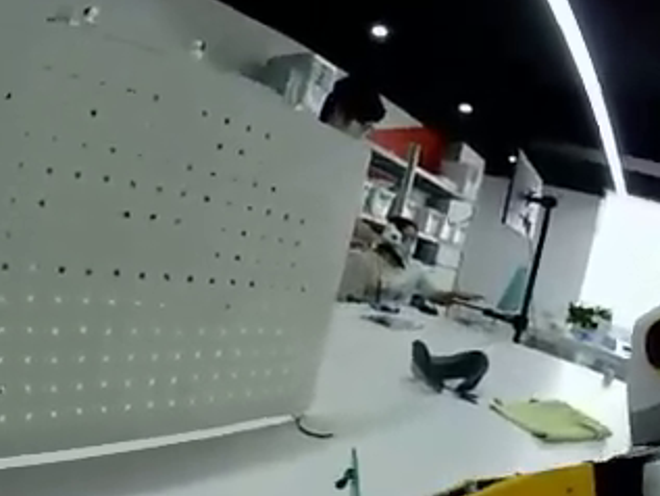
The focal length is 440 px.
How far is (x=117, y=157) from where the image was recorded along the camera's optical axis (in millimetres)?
333

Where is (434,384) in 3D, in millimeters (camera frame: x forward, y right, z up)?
(832, 209, -268)

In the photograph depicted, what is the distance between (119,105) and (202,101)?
8.1cm

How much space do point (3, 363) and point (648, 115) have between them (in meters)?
4.598

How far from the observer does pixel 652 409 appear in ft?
0.475

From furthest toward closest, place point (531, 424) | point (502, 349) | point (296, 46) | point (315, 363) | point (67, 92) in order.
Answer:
point (296, 46) > point (502, 349) > point (531, 424) > point (315, 363) > point (67, 92)

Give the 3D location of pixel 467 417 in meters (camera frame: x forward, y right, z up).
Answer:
(0.708, 0.244, -0.293)

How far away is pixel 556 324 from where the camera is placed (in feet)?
10.504

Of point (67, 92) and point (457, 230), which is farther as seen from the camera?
point (457, 230)

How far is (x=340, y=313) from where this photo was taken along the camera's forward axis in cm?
151.4

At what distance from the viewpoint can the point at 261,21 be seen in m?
3.200

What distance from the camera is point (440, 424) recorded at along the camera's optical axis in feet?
2.144

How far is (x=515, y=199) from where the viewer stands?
195.4 centimetres

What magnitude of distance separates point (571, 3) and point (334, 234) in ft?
7.570

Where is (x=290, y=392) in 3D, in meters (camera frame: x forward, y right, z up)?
(0.541, -0.052, -0.184)

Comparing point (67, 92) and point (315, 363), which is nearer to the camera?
point (67, 92)

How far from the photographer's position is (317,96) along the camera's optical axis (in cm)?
304.9

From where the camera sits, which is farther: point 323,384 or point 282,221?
point 323,384

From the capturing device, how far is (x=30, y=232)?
28.7 centimetres

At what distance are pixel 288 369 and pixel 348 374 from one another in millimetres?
323

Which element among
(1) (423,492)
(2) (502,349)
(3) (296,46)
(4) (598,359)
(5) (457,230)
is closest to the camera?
(1) (423,492)

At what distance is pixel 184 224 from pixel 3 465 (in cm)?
28.2

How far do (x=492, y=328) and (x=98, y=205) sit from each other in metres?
2.094
